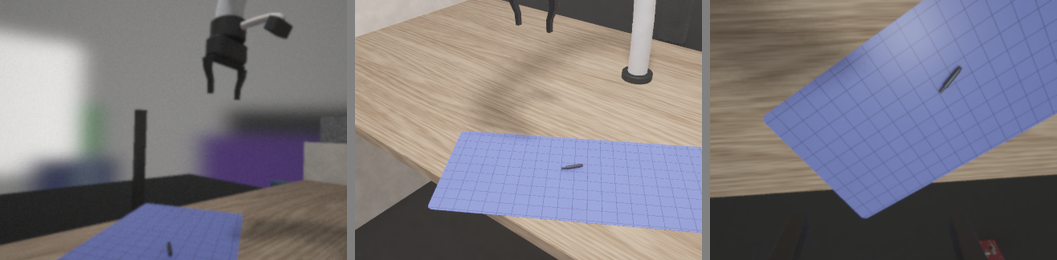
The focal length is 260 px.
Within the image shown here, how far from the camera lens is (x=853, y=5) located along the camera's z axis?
1.111 feet

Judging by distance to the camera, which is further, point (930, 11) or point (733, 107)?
point (733, 107)

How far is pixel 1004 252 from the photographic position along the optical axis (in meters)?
1.88

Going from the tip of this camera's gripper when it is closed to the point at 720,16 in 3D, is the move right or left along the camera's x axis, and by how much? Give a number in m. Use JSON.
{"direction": "left", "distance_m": 0.206}

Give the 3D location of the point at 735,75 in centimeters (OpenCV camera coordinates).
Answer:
(-20.9, -7.7, 37.0)

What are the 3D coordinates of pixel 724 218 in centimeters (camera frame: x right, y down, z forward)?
(-94.4, 52.6, 155.4)

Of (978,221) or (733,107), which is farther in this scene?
(978,221)

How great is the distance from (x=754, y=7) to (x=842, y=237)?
161.1cm

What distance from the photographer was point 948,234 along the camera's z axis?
1.75m

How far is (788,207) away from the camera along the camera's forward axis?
1548 mm

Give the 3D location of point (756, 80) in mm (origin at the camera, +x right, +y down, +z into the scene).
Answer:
(-183, -71, 376)

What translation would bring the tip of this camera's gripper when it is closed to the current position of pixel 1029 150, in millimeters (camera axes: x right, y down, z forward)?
(262, -10, 333)

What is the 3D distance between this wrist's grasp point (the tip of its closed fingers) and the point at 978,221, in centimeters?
178.7

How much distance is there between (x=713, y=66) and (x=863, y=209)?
1.121 feet

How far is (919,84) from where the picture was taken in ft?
1.29

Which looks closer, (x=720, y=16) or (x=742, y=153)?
(x=720, y=16)

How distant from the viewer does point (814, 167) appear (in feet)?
1.48

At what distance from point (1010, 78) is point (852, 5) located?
0.26m

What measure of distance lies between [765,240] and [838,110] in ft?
5.26

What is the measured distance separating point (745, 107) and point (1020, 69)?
41.8 centimetres

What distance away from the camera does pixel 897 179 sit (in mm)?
475

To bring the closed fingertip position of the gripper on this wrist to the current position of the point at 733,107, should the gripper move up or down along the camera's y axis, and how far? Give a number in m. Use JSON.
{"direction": "up", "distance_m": 0.081}

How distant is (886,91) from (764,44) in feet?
0.59

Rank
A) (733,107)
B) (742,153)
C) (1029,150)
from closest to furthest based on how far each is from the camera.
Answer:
(733,107), (742,153), (1029,150)

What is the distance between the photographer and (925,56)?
1.231 feet

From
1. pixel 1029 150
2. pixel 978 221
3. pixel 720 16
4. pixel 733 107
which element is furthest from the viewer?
pixel 978 221

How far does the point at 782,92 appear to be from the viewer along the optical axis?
15.21 inches
